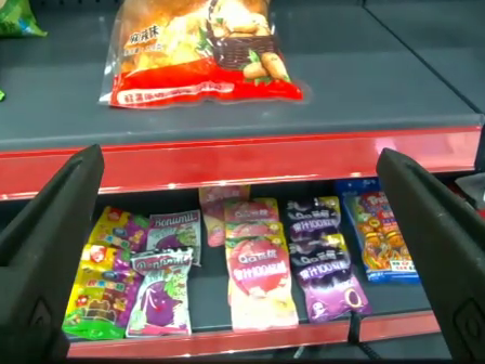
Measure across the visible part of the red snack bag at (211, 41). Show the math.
True size ~ 15.2 cm
Edges: (112, 41), (276, 41)
Apparent size = 276 - 112 = 164 px
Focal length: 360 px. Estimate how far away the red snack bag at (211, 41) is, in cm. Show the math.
Depth = focal length * true size / apparent size = 360 * 15.2 / 164 = 33.4 cm
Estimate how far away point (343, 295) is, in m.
0.628
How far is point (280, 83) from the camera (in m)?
0.332
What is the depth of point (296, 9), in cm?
51.4
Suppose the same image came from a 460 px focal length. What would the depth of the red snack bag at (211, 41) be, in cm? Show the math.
Depth = focal length * true size / apparent size = 460 * 15.2 / 164 = 42.6 cm
